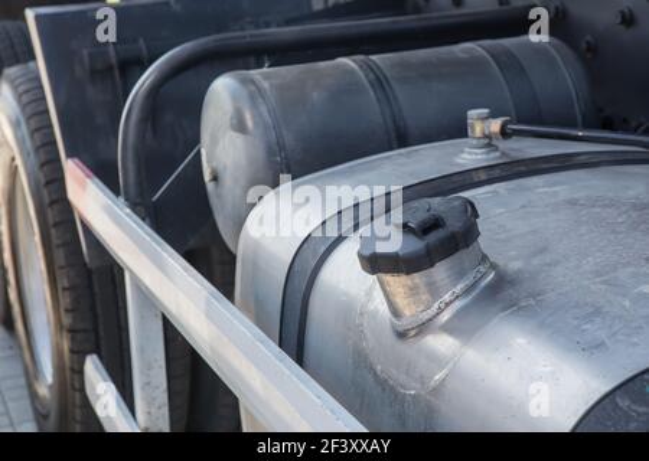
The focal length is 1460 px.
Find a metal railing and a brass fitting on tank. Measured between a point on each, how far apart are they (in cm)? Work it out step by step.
Metal railing: at (196, 326), depth ≈ 157.2 cm
Brass fitting on tank: at (483, 133), depth ≈ 171.8 cm
Gap in the image plane ≈ 39.1 cm
Depth gap = 171.8 - 157.2 = 14.6 cm
Straight-line distance = √(gap in the image plane² + depth gap²) = √(39.1² + 14.6²) = 41.7 cm
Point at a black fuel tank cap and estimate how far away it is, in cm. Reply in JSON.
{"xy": [423, 236], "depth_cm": 139.6}
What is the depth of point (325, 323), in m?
1.579
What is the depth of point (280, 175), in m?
1.843
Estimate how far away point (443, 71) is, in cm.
192.7
